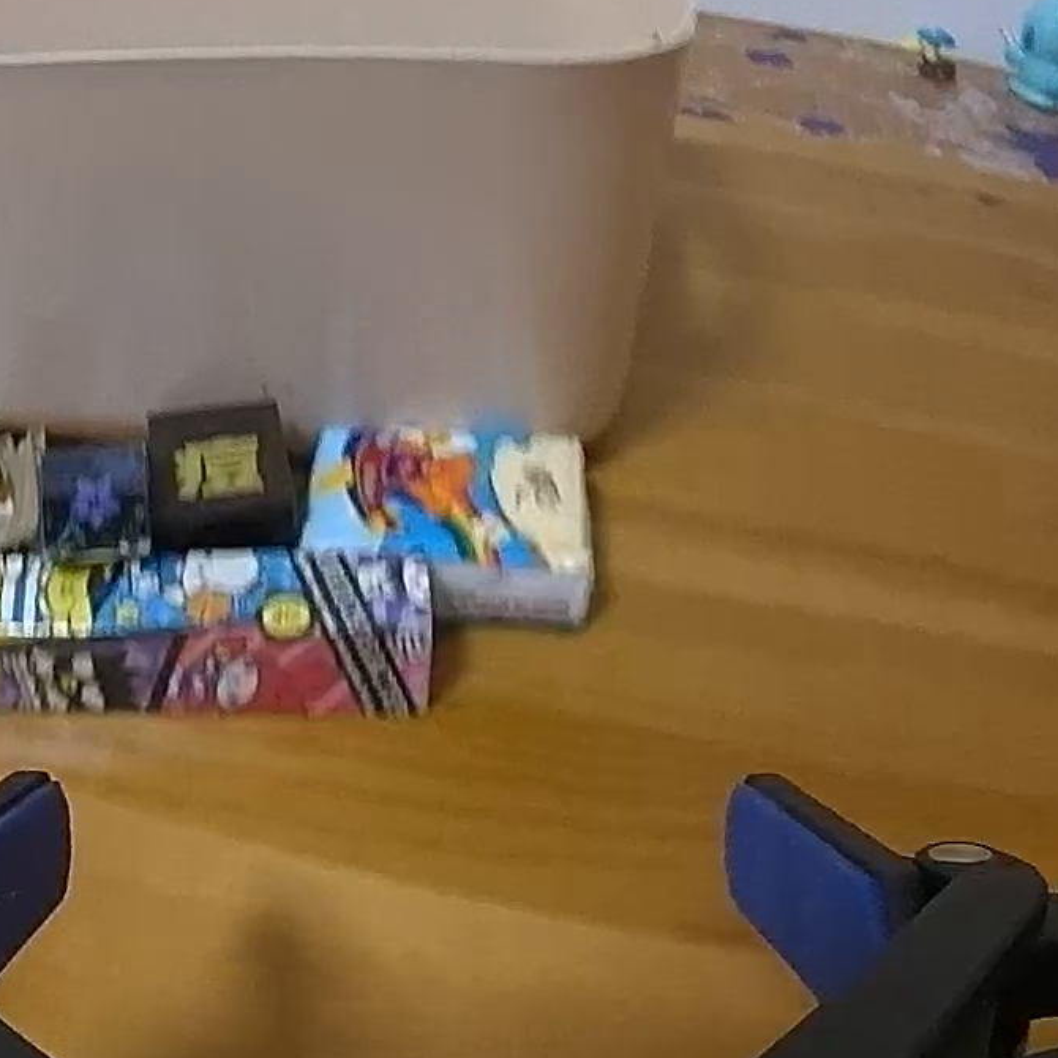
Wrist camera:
> Would swinging the camera left bring the small black box located at [225, 487] closer to the middle of the image?
Yes
> Which side edge of the image, right or left, would the blue figurine located at [1049, 52] reach if pushed sideways along the longest route out?
Left
